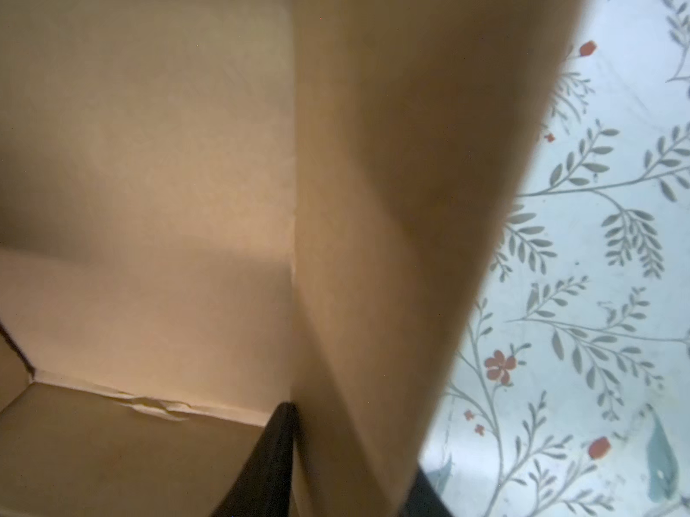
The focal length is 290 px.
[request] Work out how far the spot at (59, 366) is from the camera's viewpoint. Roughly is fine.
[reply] The spot at (59, 366) is at a depth of 5 inches.
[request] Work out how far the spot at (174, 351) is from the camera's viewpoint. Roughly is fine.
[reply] The spot at (174, 351) is at a depth of 5 inches.
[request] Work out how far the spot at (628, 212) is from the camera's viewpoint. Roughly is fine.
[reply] The spot at (628, 212) is at a depth of 5 inches.
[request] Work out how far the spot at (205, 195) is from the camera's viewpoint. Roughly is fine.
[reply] The spot at (205, 195) is at a depth of 3 inches.
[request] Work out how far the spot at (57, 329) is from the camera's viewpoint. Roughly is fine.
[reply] The spot at (57, 329) is at a depth of 5 inches.
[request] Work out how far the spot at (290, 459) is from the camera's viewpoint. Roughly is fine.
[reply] The spot at (290, 459) is at a depth of 3 inches.
